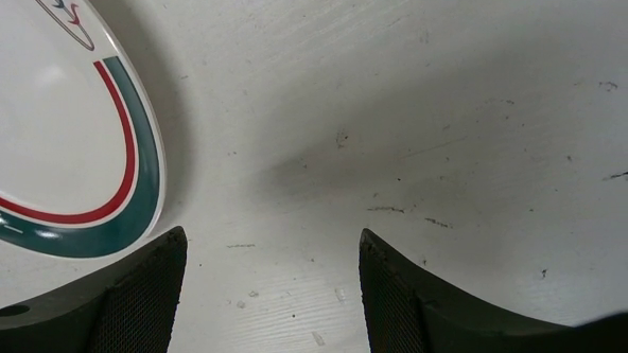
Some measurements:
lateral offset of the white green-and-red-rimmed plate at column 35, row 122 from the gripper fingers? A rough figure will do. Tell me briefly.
From here, 11 centimetres left.
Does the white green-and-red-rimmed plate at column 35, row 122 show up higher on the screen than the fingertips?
Yes.
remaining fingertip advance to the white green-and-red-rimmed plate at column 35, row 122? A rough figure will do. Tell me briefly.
Approx. 7 centimetres.
